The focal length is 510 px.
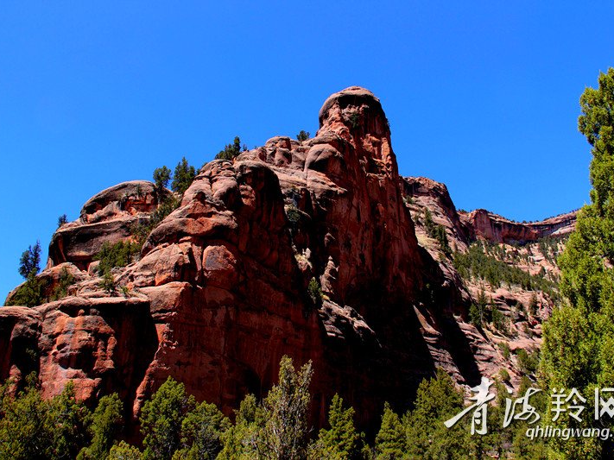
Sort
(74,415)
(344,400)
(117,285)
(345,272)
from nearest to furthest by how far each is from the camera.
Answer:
(74,415), (117,285), (344,400), (345,272)

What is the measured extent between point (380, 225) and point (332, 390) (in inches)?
1120

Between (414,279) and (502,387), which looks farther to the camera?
(414,279)

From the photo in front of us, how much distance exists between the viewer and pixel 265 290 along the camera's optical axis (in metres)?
43.5

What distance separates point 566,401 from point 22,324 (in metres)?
32.8

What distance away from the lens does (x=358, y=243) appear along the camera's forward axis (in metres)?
64.5

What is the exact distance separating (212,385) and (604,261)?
2677cm

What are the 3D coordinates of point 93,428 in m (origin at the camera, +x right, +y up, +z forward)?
(-12.28, -11.43, 29.40)

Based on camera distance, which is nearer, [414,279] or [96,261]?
[96,261]

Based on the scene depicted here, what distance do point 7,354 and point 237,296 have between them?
16.0 m

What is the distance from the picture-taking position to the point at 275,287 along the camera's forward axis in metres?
44.7

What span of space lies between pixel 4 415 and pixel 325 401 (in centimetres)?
2563

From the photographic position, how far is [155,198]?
212ft

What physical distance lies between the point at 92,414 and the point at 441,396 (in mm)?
33660

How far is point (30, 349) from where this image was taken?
109ft

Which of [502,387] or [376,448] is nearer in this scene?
[376,448]

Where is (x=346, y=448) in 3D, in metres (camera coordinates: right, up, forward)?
(3.04, -16.76, 39.26)

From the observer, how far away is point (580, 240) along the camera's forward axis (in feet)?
56.3

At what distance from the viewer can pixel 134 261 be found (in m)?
48.8

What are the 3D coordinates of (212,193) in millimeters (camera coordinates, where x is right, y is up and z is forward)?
(-7825, 3015, 42466)

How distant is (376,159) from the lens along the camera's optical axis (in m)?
79.6

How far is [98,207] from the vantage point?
6439 centimetres

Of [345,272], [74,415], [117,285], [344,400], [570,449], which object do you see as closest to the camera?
[570,449]
